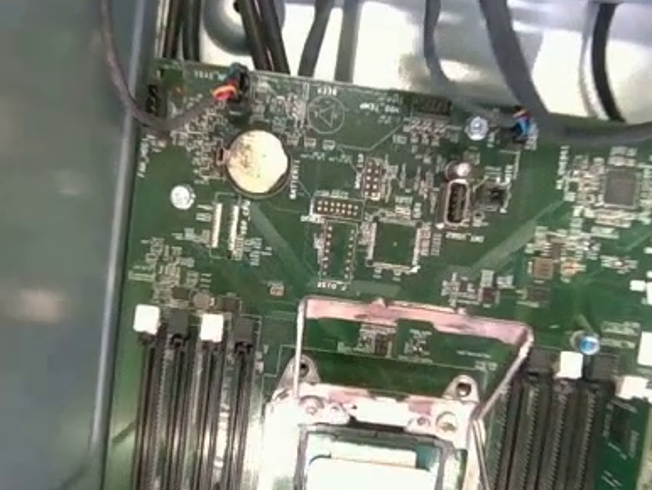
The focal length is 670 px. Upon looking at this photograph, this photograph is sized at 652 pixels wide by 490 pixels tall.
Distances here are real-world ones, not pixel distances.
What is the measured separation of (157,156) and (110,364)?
0.237 feet

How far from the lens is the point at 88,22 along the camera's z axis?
18.2 centimetres

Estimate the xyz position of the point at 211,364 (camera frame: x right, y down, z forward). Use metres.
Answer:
(-0.039, 0.041, 0.227)

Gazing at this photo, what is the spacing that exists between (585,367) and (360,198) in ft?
0.31

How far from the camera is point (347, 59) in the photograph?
0.25 meters

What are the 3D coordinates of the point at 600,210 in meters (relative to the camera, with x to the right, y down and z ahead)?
(0.095, -0.012, 0.231)

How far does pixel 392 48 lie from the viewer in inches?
9.69

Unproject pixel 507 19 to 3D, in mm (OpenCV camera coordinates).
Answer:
(44, -55, 167)

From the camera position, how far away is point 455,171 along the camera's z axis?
0.724 ft

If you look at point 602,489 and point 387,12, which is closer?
point 602,489

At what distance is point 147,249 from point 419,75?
114mm

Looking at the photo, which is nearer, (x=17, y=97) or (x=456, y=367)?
(x=17, y=97)

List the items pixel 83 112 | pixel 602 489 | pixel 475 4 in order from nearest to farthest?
pixel 83 112 → pixel 602 489 → pixel 475 4

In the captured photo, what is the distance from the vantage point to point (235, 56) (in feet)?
0.81

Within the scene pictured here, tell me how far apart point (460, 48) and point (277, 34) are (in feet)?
0.21

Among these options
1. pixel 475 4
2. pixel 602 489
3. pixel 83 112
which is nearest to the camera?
pixel 83 112

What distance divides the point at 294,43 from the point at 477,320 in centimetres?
11.8

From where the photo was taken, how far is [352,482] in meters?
0.22

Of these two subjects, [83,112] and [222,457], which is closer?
[83,112]

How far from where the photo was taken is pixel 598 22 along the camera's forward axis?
23.8 cm

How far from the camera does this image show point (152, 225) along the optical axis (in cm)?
23.1

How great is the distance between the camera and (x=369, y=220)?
0.23 meters

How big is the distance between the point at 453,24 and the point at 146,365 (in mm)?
161
